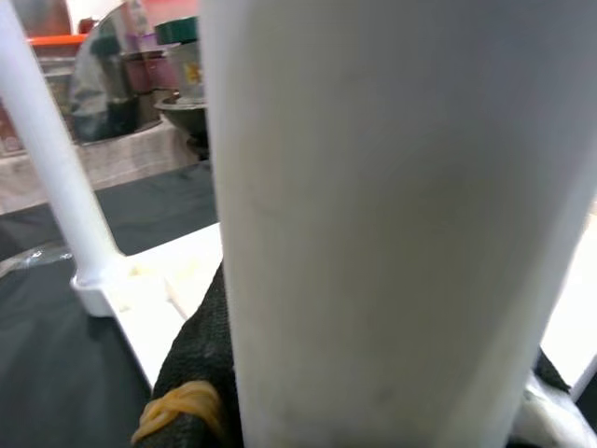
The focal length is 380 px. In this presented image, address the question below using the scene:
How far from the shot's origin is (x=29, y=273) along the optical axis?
16.89 inches

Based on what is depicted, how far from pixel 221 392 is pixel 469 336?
1.59 inches

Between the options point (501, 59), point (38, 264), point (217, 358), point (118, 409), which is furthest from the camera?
point (38, 264)

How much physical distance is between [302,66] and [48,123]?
1.084 feet

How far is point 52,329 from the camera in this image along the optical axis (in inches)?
13.49

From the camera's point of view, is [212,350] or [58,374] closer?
[212,350]

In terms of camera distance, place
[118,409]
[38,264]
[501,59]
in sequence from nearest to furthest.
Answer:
[501,59] < [118,409] < [38,264]

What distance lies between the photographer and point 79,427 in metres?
0.25

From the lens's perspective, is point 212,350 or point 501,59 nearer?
point 501,59

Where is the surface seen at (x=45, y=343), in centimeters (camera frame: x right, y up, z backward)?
(-22.4, -10.8, -32.8)

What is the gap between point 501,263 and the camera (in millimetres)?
48

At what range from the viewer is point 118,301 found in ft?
1.04

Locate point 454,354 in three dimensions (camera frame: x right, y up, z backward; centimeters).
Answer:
(2.1, -1.9, -5.3)

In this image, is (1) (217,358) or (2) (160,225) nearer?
(1) (217,358)

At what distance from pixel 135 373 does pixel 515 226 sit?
308 millimetres

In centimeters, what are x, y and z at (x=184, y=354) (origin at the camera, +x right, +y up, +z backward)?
(-2.0, -2.3, -6.5)

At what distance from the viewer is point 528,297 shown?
5.2 cm

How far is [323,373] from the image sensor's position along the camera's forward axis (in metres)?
0.06

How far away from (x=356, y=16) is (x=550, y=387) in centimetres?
6.7

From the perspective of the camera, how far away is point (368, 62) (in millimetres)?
40

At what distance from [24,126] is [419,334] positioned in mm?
340

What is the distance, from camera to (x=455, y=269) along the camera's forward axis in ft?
0.15

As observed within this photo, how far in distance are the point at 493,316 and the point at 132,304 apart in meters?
0.32
